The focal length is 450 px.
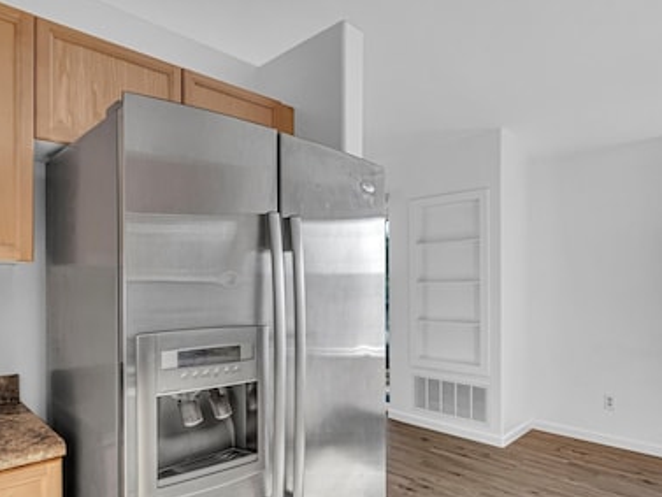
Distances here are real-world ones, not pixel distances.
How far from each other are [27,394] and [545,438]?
387 centimetres

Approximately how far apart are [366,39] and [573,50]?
43.9 inches

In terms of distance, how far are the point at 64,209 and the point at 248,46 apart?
1376 mm

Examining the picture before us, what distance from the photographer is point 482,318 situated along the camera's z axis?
3.81 metres

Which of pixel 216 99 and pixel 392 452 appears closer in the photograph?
pixel 216 99

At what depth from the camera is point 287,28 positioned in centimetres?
238

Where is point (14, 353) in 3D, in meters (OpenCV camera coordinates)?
(-1.22, 0.42, 1.87)

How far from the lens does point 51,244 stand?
1792 mm

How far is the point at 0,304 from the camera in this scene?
6.15 feet

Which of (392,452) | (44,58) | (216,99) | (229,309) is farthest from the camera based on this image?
(392,452)

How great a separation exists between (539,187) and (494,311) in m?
1.41

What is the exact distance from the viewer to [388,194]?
4772 millimetres

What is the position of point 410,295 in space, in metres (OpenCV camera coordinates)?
(0.82, 0.50, 4.47)

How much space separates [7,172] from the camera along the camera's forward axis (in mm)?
1620

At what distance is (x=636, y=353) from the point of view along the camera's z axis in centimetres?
352

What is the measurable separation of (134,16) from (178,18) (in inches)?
7.7

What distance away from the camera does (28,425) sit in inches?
60.7

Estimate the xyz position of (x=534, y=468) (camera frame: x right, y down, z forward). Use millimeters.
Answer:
(1563, 1681, 3153)

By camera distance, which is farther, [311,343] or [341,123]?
[341,123]

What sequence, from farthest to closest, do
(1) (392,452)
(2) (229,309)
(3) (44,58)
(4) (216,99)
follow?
(1) (392,452)
(4) (216,99)
(3) (44,58)
(2) (229,309)

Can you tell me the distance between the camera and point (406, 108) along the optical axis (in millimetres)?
3360

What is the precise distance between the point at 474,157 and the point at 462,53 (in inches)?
62.2
